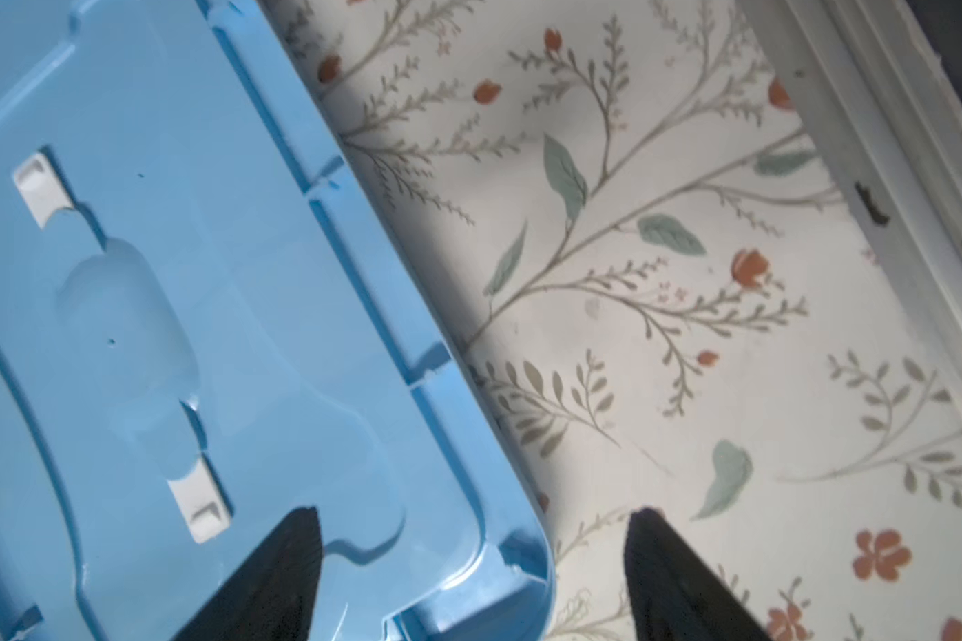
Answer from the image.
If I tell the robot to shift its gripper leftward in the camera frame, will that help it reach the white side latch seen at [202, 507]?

yes

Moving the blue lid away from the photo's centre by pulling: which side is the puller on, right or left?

left

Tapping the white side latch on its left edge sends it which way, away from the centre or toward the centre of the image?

toward the centre

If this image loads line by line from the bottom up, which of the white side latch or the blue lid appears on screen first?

the white side latch

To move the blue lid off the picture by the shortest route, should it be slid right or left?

left

